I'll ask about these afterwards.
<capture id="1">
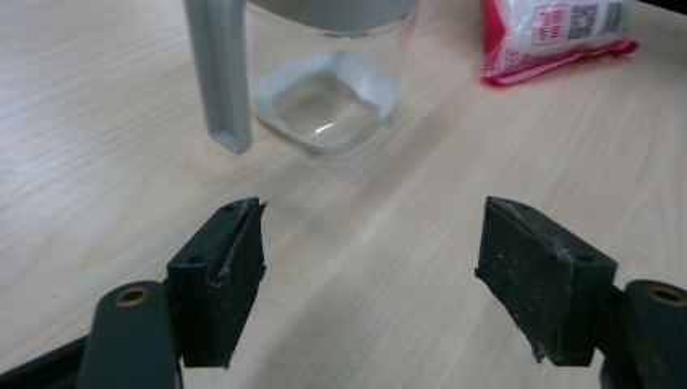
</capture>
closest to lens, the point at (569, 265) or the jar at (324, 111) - The point at (569, 265).
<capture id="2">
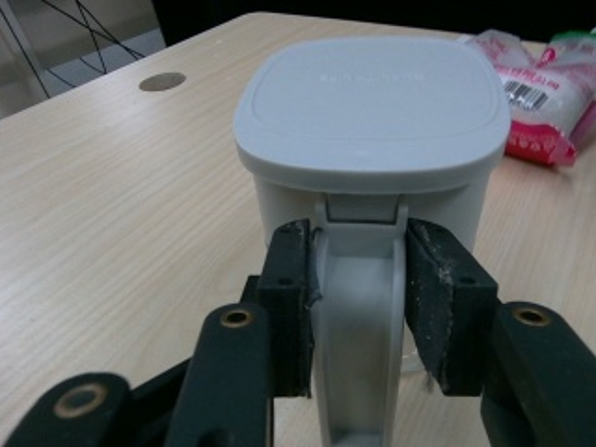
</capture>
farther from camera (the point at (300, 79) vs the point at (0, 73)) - The point at (0, 73).
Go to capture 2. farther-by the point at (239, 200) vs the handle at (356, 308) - 7.1 inches.
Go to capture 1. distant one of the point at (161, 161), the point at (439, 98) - The point at (439, 98).
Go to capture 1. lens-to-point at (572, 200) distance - 7.1 inches.
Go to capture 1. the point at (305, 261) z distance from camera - 5.7 inches.
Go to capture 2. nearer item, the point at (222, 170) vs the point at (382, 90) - The point at (382, 90).
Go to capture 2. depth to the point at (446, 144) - 3.3 inches.
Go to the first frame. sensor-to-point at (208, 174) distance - 6.8 inches.
